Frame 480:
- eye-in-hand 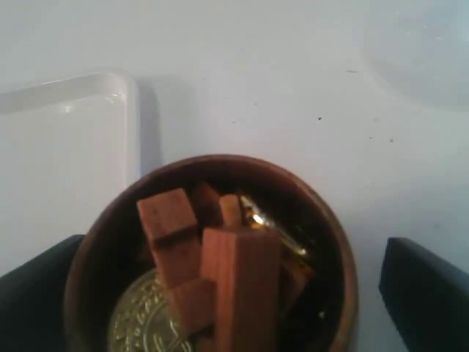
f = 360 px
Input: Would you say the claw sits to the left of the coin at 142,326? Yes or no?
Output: No
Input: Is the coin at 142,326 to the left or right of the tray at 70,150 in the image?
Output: Right
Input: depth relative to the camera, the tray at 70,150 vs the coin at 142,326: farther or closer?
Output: Farther
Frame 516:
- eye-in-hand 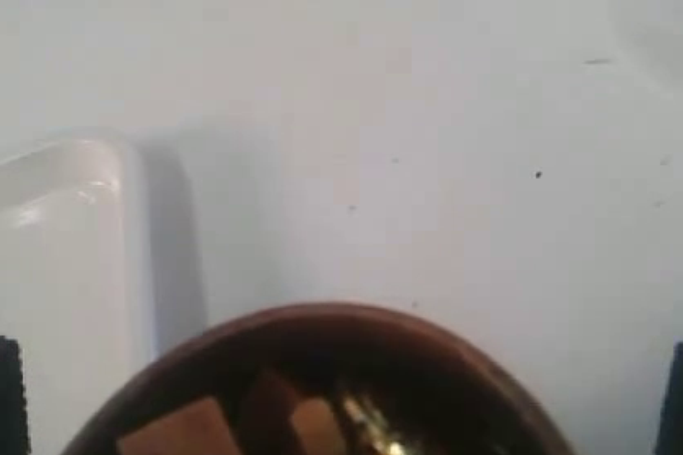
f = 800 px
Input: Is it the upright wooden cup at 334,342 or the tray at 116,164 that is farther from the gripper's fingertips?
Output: The tray
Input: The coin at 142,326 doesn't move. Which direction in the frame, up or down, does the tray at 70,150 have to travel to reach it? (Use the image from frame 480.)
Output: Down
